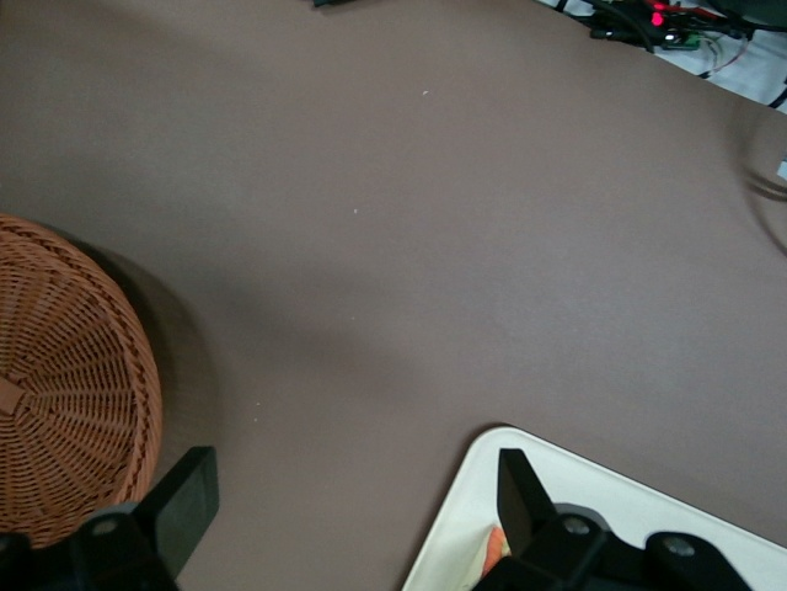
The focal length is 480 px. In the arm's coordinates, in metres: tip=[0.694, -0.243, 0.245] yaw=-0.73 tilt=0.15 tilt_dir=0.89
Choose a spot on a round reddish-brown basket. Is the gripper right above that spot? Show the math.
Round reddish-brown basket: at (80, 390)
Going straight down, the gripper lands at: (383, 357)
Offset right in the image ≈ -0.250 m
Offset up in the image ≈ -0.022 m
Image right, in the arm's axes = (cos(yaw), sin(yaw)) = (cos(-0.73), sin(-0.73)) = (0.745, -0.667)
Image up, in the arm's axes = (-sin(yaw), cos(yaw)) = (0.667, 0.745)
Move = offset right · image right + offset up · image up = -0.250 · (0.745, -0.667) + (-0.022) · (0.667, 0.745) = (-0.201, 0.150) m
Target = tip + move = (0.694, -0.243) + (-0.201, 0.150) = (0.493, -0.093) m
Length of the move = √((-0.201)² + 0.150²) = 0.251 m
Lined up (within 0.02 m)? 0.251 ≥ 0.02, so no
